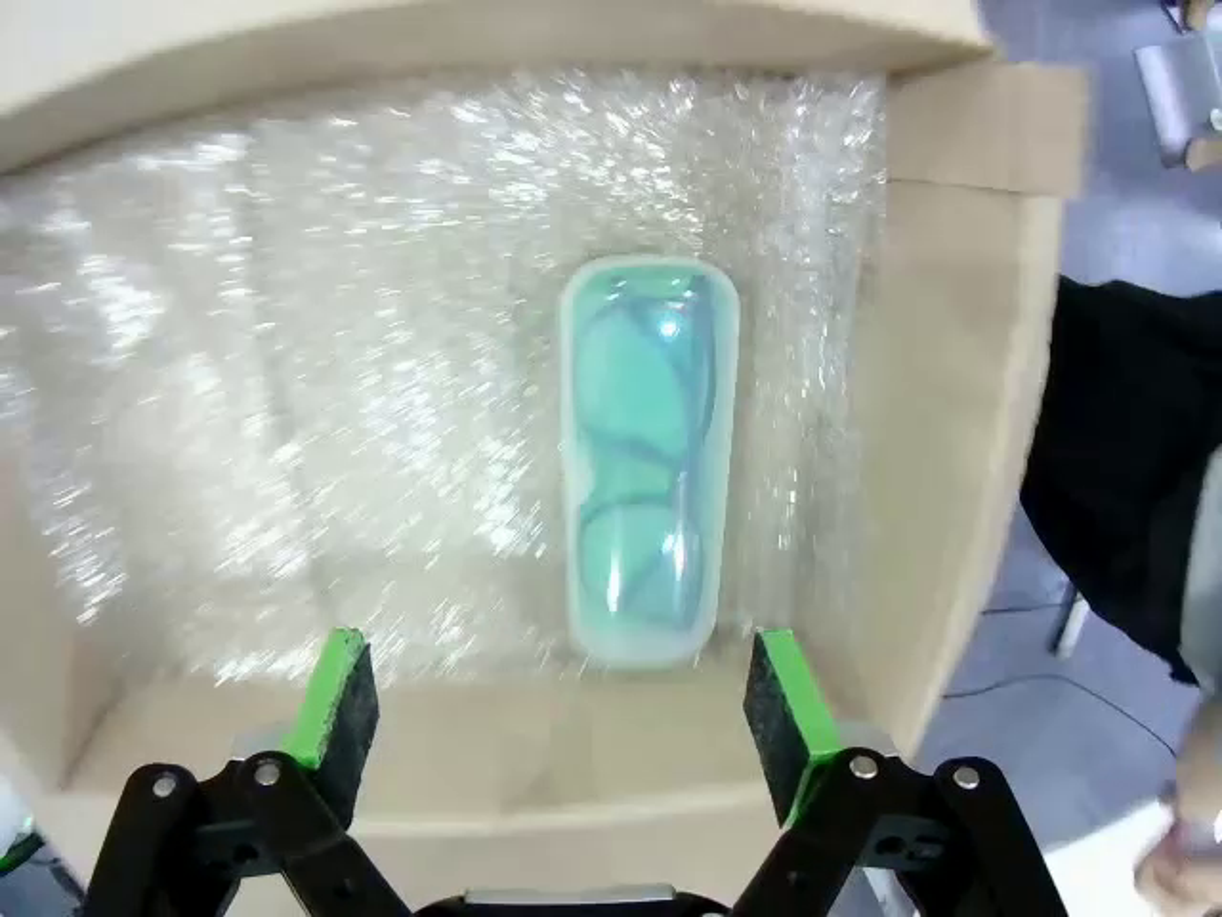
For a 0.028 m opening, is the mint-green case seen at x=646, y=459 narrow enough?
No

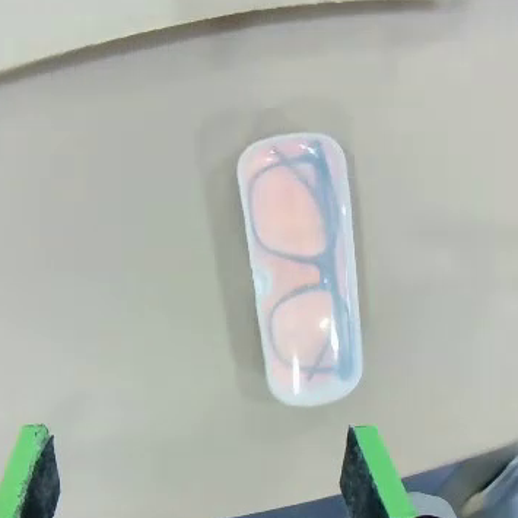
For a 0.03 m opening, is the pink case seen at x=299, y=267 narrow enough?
No

